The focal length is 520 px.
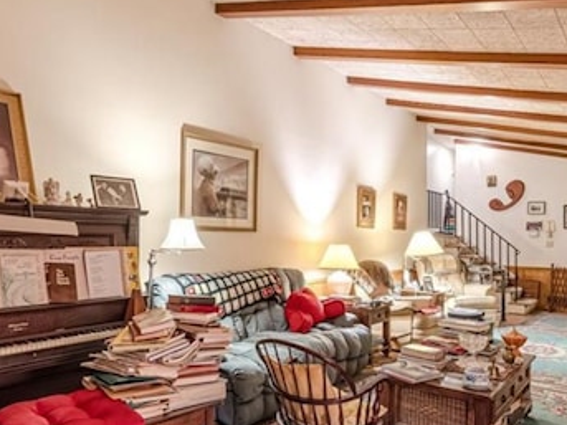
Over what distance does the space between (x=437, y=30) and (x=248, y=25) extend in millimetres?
1794

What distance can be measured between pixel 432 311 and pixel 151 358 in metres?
5.12

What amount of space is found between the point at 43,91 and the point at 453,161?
1032 cm

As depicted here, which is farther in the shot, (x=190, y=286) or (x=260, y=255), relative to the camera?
(x=260, y=255)

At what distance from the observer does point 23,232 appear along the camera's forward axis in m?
2.78

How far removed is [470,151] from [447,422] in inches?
353

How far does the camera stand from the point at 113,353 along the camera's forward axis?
2.36 metres

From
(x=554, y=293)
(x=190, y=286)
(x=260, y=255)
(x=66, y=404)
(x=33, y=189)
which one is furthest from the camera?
(x=554, y=293)

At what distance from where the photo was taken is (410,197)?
8.93 metres

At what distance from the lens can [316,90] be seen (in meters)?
6.34

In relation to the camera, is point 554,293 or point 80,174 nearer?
point 80,174

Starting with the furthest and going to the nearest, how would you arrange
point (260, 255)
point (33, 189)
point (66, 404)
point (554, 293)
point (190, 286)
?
point (554, 293) → point (260, 255) → point (190, 286) → point (33, 189) → point (66, 404)

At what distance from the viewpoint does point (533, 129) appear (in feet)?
26.8

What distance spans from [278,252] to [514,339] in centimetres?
261

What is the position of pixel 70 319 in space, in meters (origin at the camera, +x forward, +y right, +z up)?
(2.93, -1.22, -0.62)

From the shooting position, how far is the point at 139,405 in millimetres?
2212

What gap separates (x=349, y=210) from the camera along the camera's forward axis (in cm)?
700

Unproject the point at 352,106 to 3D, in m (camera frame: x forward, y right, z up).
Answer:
(7.11, 0.91, 1.39)

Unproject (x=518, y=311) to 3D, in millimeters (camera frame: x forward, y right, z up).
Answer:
(9091, 4012, -1715)

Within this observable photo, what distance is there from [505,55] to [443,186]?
7411 mm

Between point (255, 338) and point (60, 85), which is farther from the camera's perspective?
point (255, 338)

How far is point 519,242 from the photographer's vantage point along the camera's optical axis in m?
10.6

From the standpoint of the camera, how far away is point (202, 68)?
4.67 metres
